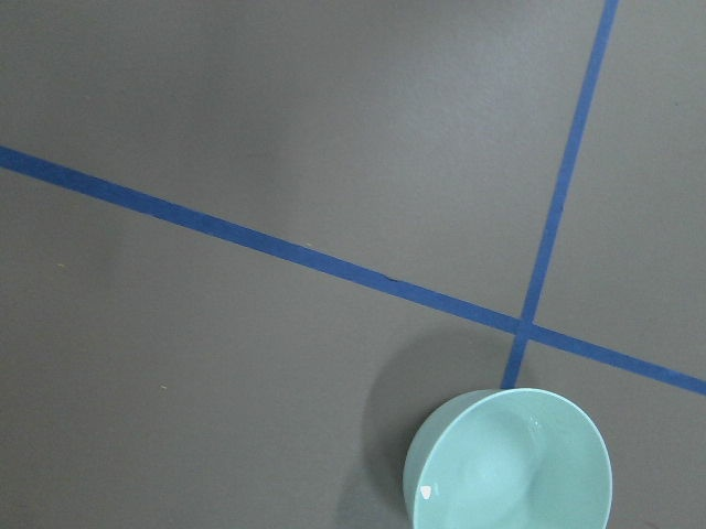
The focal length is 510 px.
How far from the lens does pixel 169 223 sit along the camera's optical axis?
269mm

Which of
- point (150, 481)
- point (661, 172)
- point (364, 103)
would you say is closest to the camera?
point (150, 481)

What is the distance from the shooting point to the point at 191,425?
0.892 feet

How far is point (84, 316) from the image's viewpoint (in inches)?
10.18

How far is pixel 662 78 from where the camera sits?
13.98 inches

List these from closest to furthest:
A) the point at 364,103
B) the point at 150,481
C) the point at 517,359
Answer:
the point at 150,481, the point at 364,103, the point at 517,359

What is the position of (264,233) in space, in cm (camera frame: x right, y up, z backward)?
(-4.9, 1.9, -28.2)

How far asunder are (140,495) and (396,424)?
14.3cm

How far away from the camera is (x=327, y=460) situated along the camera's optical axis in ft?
0.955

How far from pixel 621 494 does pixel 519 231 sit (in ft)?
0.635

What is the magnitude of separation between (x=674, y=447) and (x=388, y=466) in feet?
0.697

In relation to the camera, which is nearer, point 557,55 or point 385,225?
point 385,225

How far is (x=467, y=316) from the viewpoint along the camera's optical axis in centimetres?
31.5

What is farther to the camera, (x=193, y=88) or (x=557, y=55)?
(x=557, y=55)

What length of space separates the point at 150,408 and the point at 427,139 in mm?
217

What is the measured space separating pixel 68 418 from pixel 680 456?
391 millimetres

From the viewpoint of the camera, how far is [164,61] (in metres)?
0.269

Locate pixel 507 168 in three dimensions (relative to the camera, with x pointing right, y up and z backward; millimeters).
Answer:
(98, 62, -323)

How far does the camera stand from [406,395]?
11.98 inches

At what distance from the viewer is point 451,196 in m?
0.312

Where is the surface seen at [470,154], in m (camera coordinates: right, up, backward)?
(0.072, 0.069, -0.316)

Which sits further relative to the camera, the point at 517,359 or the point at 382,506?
the point at 517,359

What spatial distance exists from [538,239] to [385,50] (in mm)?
151
